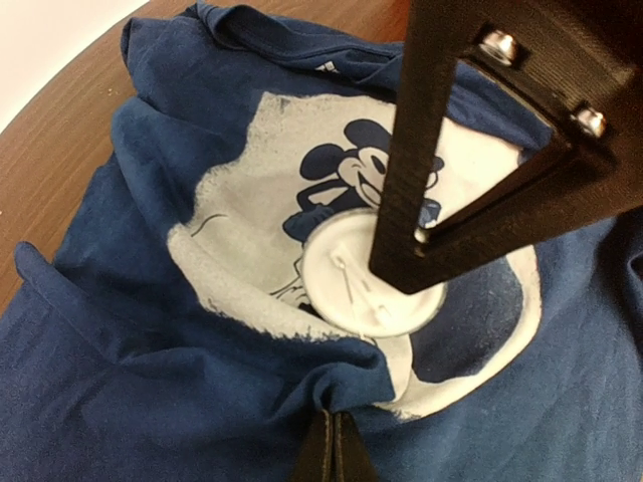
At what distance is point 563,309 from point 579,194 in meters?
0.12

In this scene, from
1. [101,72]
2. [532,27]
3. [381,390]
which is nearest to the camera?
[532,27]

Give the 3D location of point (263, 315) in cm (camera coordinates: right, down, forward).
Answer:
(-2.2, 2.1, 10.9)

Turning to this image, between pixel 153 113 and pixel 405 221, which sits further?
pixel 153 113

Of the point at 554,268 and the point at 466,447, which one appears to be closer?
the point at 466,447

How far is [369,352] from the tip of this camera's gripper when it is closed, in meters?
0.03

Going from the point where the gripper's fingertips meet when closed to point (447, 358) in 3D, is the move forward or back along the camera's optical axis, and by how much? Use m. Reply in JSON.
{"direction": "forward", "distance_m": 0.031}

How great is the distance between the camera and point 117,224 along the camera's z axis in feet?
0.56

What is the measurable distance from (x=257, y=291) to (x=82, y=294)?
3.66 inches

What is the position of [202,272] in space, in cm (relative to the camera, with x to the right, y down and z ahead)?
(-4.7, 0.8, 11.8)

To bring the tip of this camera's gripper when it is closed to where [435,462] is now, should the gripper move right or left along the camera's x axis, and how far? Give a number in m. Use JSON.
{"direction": "right", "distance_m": 0.042}

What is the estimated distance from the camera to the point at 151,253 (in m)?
0.16

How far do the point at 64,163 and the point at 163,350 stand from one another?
0.637ft

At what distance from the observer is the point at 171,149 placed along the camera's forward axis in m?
0.15

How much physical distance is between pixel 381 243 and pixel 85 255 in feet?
0.57

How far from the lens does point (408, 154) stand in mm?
65

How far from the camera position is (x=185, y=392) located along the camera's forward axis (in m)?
0.11

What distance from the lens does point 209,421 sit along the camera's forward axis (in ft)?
0.34

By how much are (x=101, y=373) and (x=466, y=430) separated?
0.17 m

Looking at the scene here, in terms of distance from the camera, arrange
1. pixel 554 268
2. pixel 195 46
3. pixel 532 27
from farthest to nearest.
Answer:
pixel 195 46, pixel 554 268, pixel 532 27

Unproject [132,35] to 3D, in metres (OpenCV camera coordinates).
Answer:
(-0.146, -0.160, 0.185)

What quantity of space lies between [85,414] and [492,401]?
0.20 metres

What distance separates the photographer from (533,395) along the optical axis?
0.414 feet

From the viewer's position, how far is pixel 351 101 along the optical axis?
0.19m

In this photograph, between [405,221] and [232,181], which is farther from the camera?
[232,181]

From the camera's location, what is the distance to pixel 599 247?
0.15 meters

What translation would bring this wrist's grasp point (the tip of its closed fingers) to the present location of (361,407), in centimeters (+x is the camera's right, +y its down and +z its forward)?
(1.0, 0.2, 1.8)
